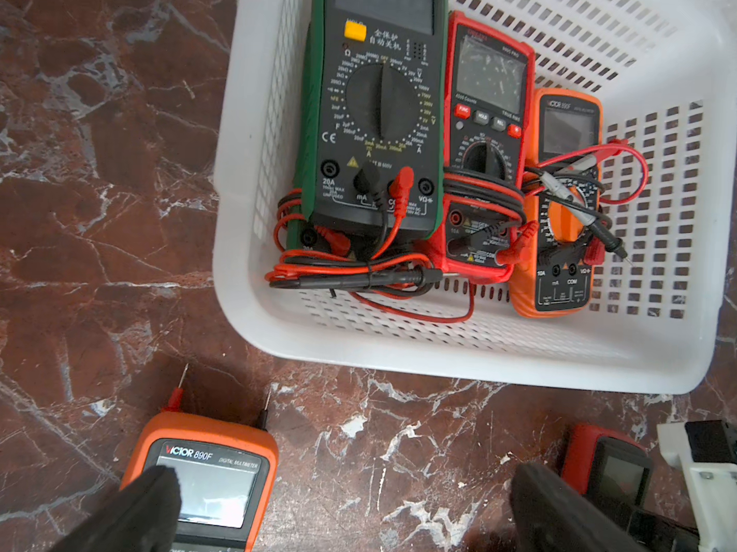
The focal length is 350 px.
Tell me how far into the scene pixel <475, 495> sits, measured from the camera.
Pixel <475, 495> lies at roughly 12.5in from the camera.
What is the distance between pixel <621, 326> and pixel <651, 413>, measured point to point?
Pixel <621, 326> and pixel <651, 413> sit about 7.3in from each other.
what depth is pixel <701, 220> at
Pixel <701, 220> lies at roughly 11.1in from the camera.
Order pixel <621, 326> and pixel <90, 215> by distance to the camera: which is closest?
Of pixel <621, 326> and pixel <90, 215>, nearest the camera position is pixel <90, 215>.
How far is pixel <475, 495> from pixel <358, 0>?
The Euclidean distance from pixel <475, 495> to pixel <358, 0> measures 14.6in.
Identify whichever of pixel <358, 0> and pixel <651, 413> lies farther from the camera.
Measured from the camera, the farther of pixel <358, 0> and pixel <651, 413> is pixel <651, 413>.
